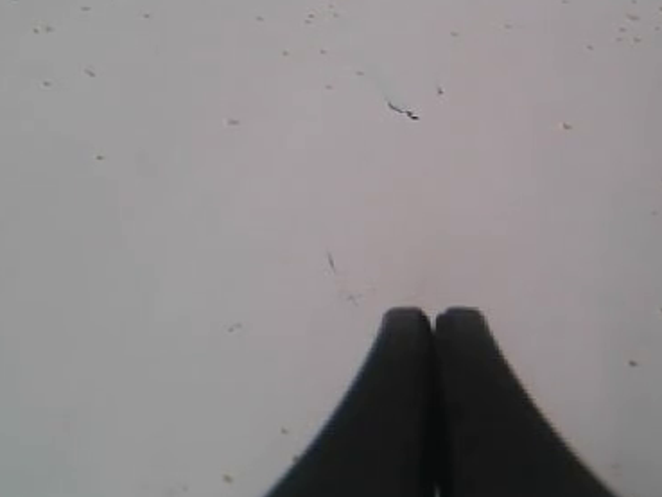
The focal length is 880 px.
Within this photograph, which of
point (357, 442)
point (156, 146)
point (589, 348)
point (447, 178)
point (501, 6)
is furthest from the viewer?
point (501, 6)

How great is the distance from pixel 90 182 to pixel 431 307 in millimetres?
131

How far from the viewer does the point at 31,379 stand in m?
0.273

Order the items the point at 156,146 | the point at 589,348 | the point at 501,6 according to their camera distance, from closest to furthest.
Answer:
the point at 589,348 < the point at 156,146 < the point at 501,6

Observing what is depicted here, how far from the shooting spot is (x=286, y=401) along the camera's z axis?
256mm

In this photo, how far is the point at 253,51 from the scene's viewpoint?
0.349 m

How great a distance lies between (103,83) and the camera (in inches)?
13.73

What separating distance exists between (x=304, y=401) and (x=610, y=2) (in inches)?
7.96

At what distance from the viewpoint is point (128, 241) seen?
0.298 metres

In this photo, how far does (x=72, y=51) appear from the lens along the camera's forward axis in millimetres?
364

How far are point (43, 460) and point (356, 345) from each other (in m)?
0.088

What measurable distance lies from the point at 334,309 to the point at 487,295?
0.046m

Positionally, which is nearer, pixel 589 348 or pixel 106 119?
pixel 589 348

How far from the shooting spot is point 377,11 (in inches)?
13.99

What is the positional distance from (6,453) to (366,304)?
10.5cm

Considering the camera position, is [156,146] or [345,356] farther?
[156,146]

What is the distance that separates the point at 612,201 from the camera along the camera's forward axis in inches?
11.02

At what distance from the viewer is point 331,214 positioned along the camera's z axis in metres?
0.293

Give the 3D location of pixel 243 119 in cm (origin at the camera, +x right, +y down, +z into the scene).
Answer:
(-3.2, -4.8, 32.7)

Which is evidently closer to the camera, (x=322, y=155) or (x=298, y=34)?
(x=322, y=155)

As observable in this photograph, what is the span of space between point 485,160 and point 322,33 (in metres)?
0.096

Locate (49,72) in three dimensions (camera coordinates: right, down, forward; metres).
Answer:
(-0.111, -0.070, 0.357)

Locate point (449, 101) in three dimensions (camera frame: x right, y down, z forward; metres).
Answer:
(0.043, -0.054, 0.318)
